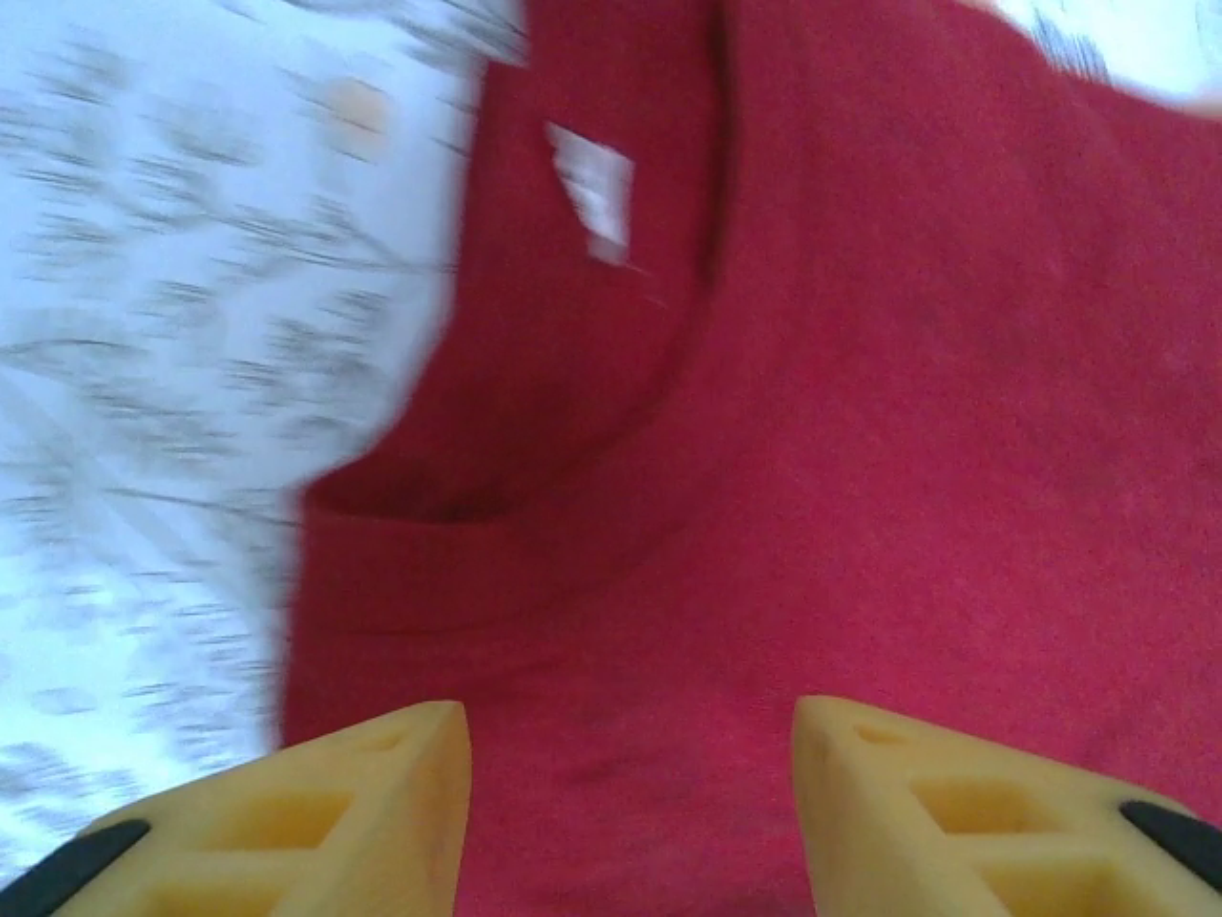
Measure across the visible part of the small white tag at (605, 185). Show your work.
True size ≈ 1.6 cm
Endpoints: (571, 199), (631, 175)
Size in pixels = √((631 − 571)² + (199 − 175)²) = 65 px
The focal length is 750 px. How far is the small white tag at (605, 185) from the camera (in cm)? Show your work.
Depth = focal length × true size ÷ size in pixels = 750 × 1.6 ÷ 65 = 18.5 cm
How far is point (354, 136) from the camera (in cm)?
16.5
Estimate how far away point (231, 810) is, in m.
0.067
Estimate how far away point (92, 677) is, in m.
0.152
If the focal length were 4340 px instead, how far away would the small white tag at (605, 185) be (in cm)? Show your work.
Depth = focal length × true size ÷ size in pixels = 4340 × 1.6 ÷ 65 = 106.8 cm
